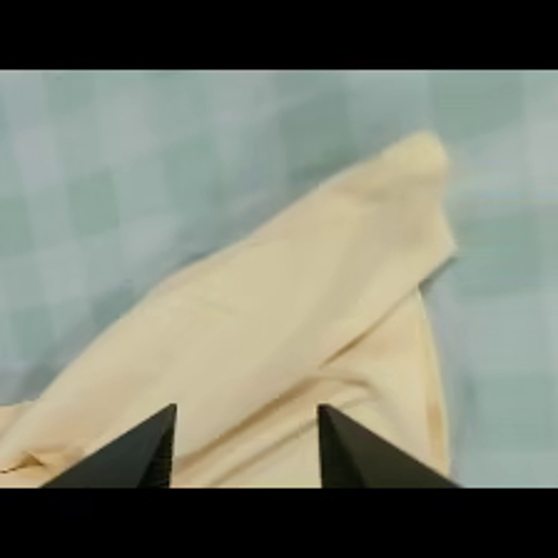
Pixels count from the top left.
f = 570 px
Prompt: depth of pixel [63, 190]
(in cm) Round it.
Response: around 40 centimetres

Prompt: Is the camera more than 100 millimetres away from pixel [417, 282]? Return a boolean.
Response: true

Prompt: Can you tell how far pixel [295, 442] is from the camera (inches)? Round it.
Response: around 13 inches

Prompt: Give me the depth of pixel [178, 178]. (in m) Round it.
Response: around 0.36 metres

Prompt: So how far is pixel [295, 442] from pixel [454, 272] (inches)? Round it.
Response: around 5 inches

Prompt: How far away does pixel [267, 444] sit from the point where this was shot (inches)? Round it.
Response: around 13 inches

